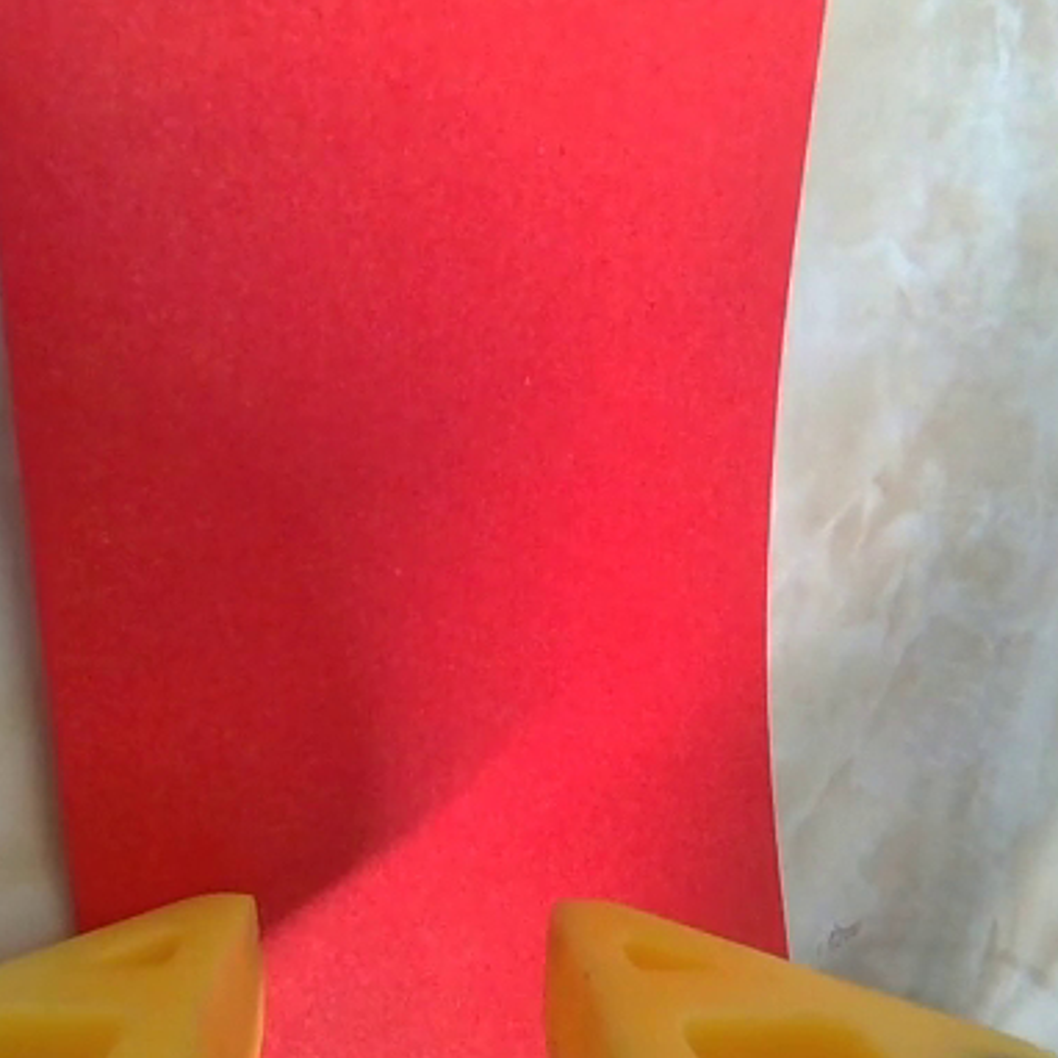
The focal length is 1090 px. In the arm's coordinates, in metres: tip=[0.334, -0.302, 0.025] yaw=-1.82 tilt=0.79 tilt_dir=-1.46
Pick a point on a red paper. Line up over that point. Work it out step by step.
Red paper: at (397, 203)
Spot straight below the gripper: (330, 906)
Offset right in the picture ≈ 0.008 m
Offset up in the picture ≈ 0.063 m
Picture right, in the arm's axes = (cos(yaw), sin(yaw)) = (cos(-1.82), sin(-1.82)) = (-0.247, -0.969)
Picture up, in the arm's axes = (-sin(yaw), cos(yaw)) = (0.969, -0.247)
Move = offset right × picture right + offset up × picture up = 0.008 × (-0.247, -0.969) + 0.063 × (0.969, -0.247) = (0.059, -0.023) m
Goal = tip + move = (0.334, -0.302) + (0.059, -0.023) = (0.393, -0.325) m
Length of the move = √(0.059² + (-0.023)²) = 0.063 m
Lined up before moving (within 0.02 m)? 0.063 ≥ 0.02, so no
